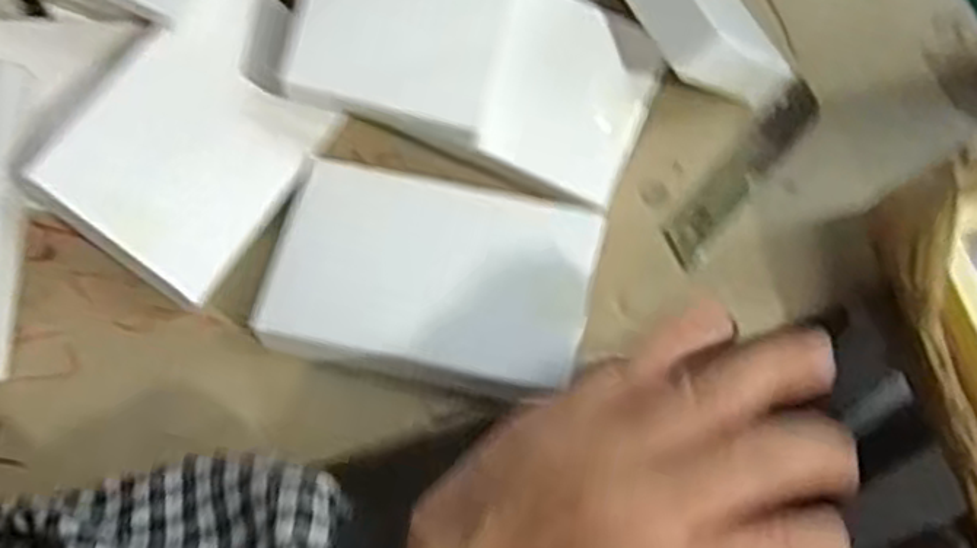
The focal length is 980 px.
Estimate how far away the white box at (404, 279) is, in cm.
34.9
